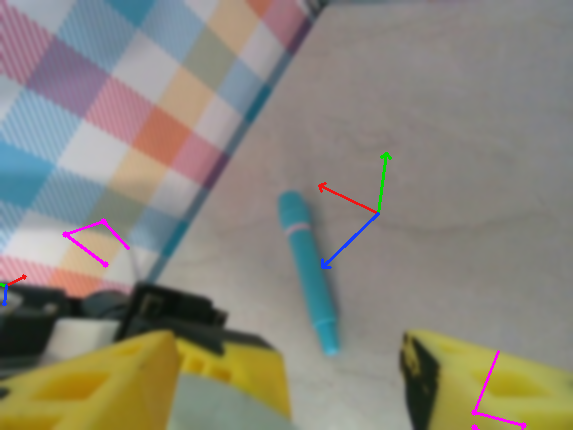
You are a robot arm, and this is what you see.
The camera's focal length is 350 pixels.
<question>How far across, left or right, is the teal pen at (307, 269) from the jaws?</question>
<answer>Taken left-right from the claw, the teal pen at (307, 269) is located 3.0 cm right.</answer>
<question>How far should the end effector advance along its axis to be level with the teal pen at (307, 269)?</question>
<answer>Along the gripper's pointing direction, the teal pen at (307, 269) lies ahead of the fingertips by 32.0 cm.</answer>
